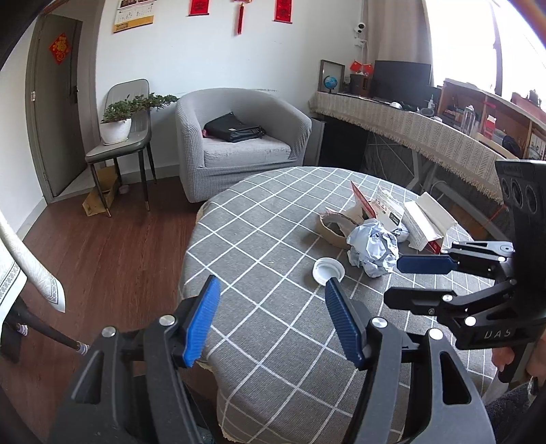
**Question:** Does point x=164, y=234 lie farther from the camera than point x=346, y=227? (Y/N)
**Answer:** Y

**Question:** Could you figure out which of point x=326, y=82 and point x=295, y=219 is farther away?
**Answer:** point x=326, y=82

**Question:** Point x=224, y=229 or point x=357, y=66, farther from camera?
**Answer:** point x=357, y=66

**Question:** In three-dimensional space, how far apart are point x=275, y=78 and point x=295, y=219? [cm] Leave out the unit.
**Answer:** 153.0

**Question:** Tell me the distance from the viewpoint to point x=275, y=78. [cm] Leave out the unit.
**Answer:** 131.2

